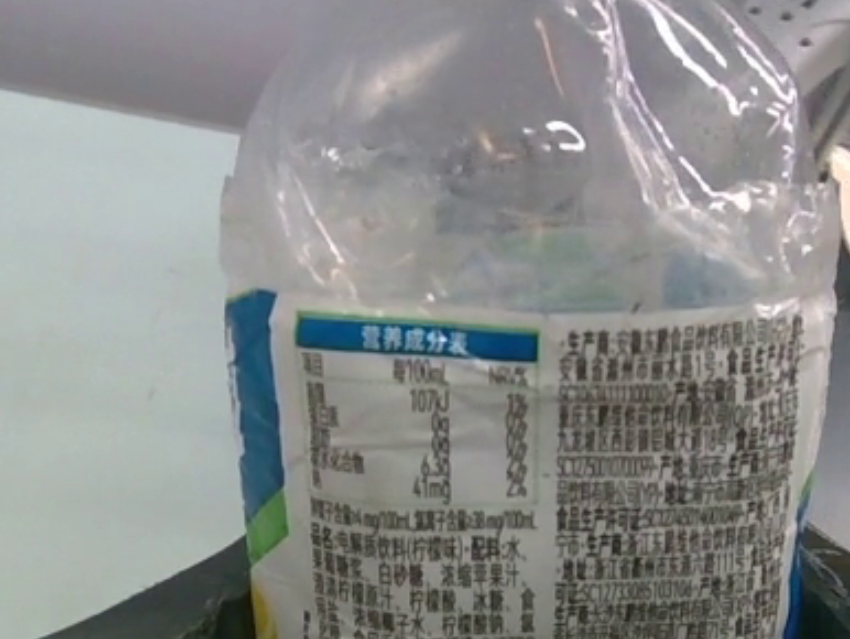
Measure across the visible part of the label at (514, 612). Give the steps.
Actual size ≈ 5.5 cm
Edges: (265, 609), (785, 616)
Size in pixels = √((785 - 265)² + (616 - 609)²) = 520 px
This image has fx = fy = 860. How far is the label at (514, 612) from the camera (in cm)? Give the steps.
Depth = focal length × actual size / size in pixels = 860 × 5.5 / 520 = 9.1 cm
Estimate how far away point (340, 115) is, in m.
0.090
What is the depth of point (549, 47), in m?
0.090
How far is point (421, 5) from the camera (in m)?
0.094
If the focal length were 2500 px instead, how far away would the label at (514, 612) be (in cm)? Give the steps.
Depth = focal length × actual size / size in pixels = 2500 × 5.5 / 520 = 26.4 cm
